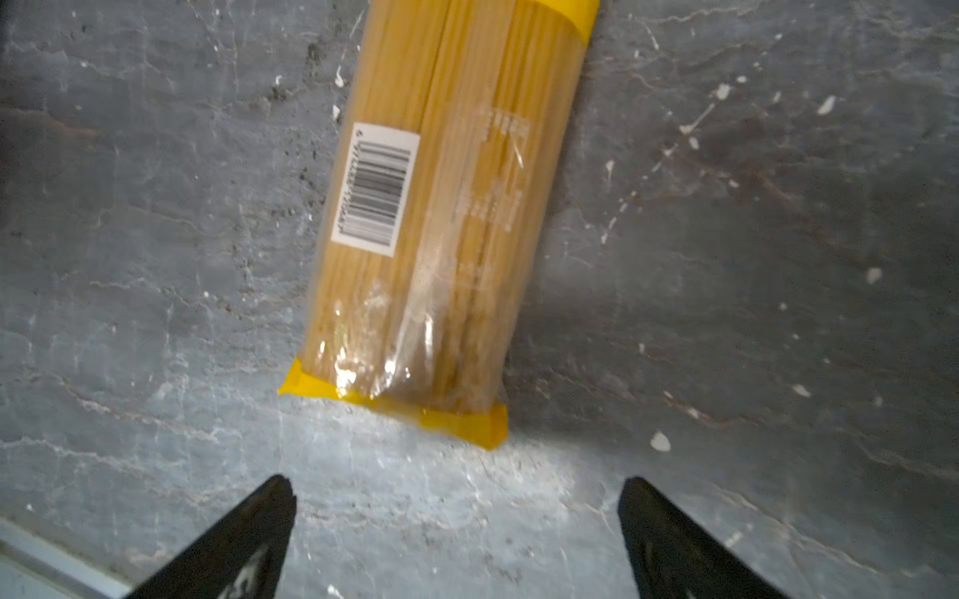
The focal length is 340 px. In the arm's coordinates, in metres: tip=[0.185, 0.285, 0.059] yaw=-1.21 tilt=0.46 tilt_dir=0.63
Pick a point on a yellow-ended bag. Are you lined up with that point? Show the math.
Yellow-ended bag: at (441, 207)
Spot straight below the gripper: (464, 447)
Offset right in the picture ~ -0.008 m
Offset up in the picture ~ 0.079 m
Picture right, in the arm's axes = (cos(yaw), sin(yaw)) = (cos(-1.21), sin(-1.21)) = (0.353, -0.936)
Picture up, in the arm's axes = (-sin(yaw), cos(yaw)) = (0.936, 0.353)
Move = offset right * picture right + offset up * picture up = -0.008 * (0.353, -0.936) + 0.079 * (0.936, 0.353) = (0.071, 0.035) m
New position = tip + move = (0.185, 0.285) + (0.071, 0.035) = (0.256, 0.320) m
Distance to move = sqrt(0.071**2 + 0.035**2) = 0.079 m
Lined up (within 0.02 m)? 0.079 >= 0.02, so no
